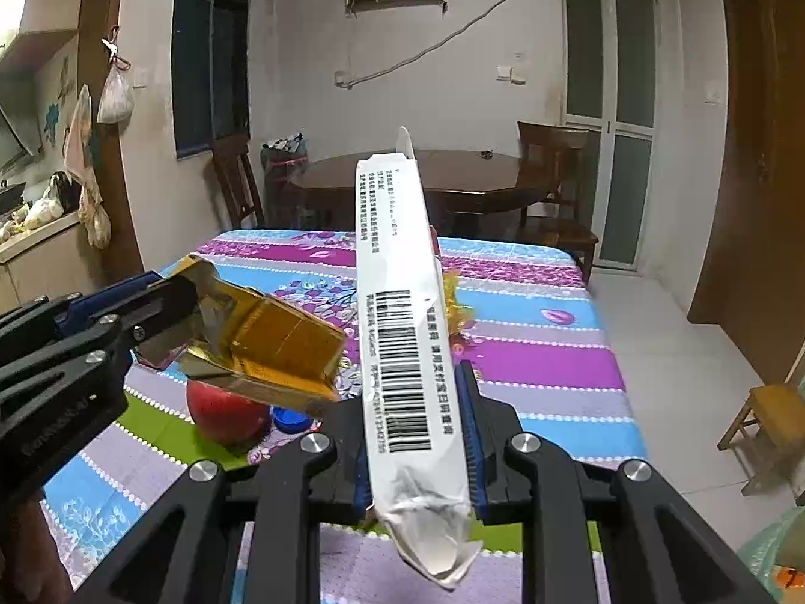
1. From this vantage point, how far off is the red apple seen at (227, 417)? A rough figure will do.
11 in
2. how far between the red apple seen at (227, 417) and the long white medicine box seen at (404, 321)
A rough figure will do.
10 in
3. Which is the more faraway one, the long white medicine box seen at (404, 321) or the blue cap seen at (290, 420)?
the blue cap
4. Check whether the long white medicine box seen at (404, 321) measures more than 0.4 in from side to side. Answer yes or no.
yes
